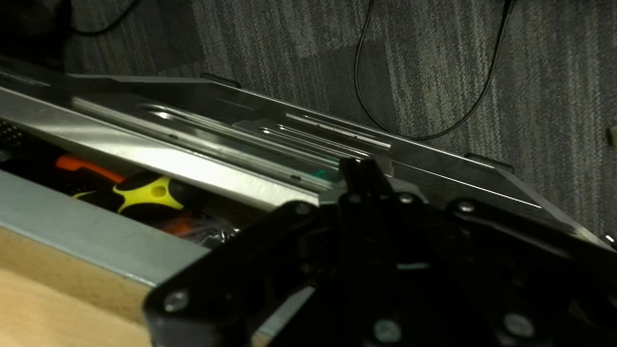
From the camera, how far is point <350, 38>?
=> 947 mm
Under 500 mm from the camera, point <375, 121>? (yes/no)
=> no
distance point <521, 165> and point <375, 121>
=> 391 mm
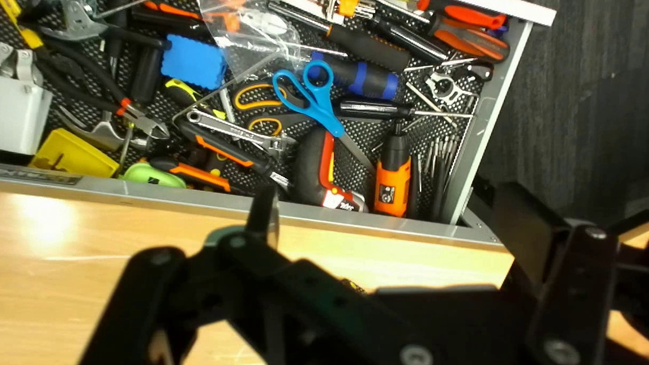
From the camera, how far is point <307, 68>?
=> 517 mm
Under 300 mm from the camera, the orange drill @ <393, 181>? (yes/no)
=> no
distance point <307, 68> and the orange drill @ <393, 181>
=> 200 mm
